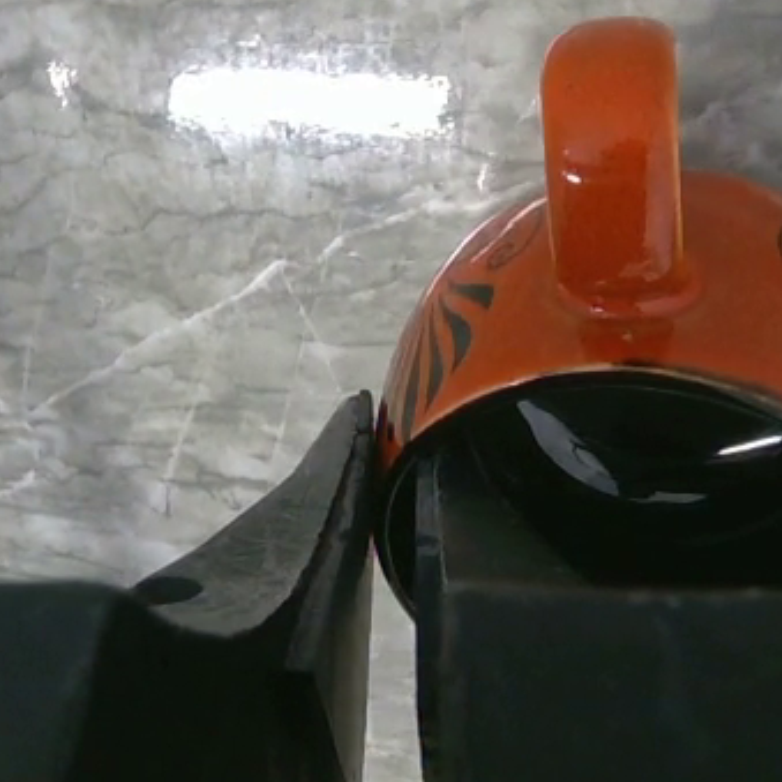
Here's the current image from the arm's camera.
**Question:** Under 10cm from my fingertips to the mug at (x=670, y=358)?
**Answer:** Yes.

